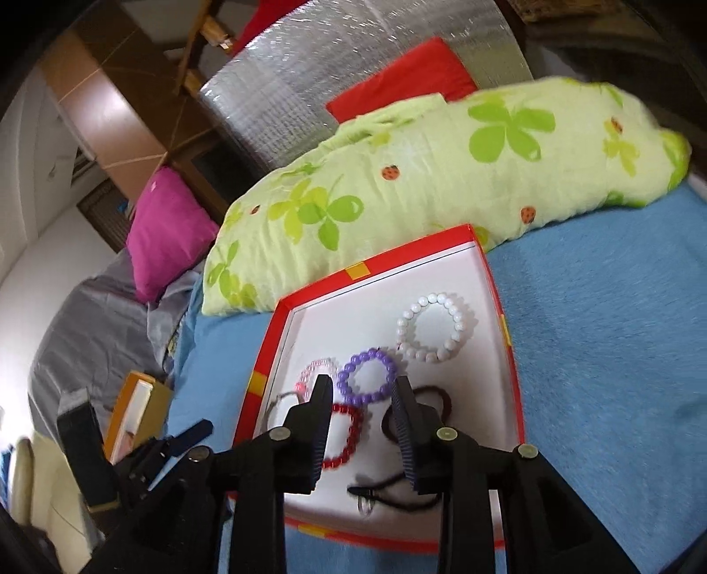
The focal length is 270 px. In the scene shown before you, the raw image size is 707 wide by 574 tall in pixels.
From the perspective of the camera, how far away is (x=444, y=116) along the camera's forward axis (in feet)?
0.759

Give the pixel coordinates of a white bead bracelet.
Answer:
(435, 329)

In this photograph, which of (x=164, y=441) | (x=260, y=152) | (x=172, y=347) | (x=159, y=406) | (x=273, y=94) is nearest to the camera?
(x=164, y=441)

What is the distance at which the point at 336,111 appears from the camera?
2.166ft

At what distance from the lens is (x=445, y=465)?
7.1 centimetres

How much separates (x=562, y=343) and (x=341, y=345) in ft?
0.685

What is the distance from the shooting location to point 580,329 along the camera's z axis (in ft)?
0.513

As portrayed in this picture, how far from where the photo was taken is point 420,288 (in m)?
0.264

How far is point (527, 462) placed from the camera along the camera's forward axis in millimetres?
61

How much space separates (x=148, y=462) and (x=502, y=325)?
0.305 metres

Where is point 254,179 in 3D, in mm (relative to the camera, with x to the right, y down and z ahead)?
(-403, -512, 912)

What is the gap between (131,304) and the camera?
63.9 centimetres

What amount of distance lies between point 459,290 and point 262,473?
0.219 m

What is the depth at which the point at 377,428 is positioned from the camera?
0.201 m

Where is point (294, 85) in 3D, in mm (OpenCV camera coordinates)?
(-202, -712, 619)

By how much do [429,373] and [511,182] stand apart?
18.9 centimetres

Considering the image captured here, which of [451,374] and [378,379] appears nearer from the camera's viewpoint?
[451,374]

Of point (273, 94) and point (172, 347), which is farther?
point (273, 94)
